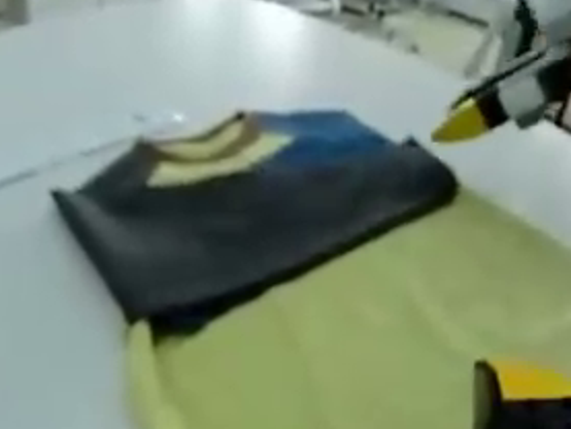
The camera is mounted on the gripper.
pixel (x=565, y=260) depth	13 inches
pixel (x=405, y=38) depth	128 inches
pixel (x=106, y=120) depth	17 inches
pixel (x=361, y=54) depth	26 inches
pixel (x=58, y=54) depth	24 inches
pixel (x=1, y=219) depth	12 inches
